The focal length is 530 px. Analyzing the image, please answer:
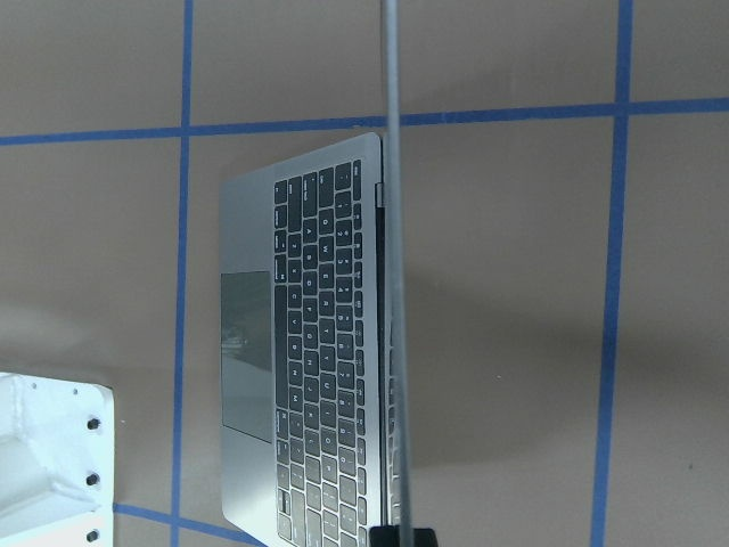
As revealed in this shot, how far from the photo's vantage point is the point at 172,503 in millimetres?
546

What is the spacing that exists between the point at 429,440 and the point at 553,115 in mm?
285

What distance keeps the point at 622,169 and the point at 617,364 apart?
0.149 meters

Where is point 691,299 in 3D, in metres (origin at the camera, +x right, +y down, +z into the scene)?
(0.242, 0.017, 0.390)

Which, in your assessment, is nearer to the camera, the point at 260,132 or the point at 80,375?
the point at 260,132

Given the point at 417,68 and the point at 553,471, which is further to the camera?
the point at 417,68

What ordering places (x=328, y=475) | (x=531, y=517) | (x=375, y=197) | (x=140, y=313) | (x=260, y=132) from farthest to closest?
1. (x=140, y=313)
2. (x=260, y=132)
3. (x=531, y=517)
4. (x=328, y=475)
5. (x=375, y=197)

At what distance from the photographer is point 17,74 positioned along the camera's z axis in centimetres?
60.9

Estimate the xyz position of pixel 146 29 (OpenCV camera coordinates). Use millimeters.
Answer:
(-227, -257, 549)

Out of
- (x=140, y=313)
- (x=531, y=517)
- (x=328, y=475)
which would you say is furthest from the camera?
(x=140, y=313)

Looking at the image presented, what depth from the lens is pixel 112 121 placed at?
56.6 centimetres

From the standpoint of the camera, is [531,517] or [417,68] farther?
[417,68]

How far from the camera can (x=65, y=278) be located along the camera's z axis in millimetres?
591

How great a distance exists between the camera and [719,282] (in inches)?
15.12

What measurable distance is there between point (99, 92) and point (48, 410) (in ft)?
1.157

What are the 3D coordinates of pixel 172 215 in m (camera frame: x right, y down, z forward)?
(-0.197, -0.061, 0.542)

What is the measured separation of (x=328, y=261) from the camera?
0.402 m

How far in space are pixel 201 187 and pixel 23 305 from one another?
27.5 centimetres

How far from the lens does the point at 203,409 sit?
53.2cm

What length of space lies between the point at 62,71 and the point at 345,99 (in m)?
0.345

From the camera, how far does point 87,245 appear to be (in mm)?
580

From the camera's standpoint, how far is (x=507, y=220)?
431mm

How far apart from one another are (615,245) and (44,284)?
1.937 feet
